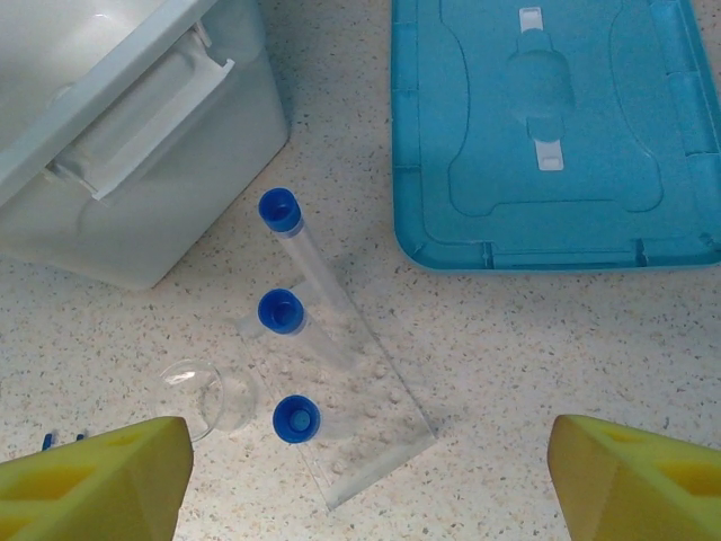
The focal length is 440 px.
Prompt: Report the point-to-point distance between the tubes at (281,311) and the lid at (552,135). Report lengths in cm.
Response: Around 28.7 cm

Prompt: Depth reading at the dish at (214,400) (cm)?
Response: Around 31.7 cm

Prompt: In this image, which is closer: the lid at (552,135) or the bin at (135,158)?
Response: The bin

Prompt: Depth check: which is nearer the camera, the rack at (377,434) or the tubes at (281,311)?
Response: The tubes

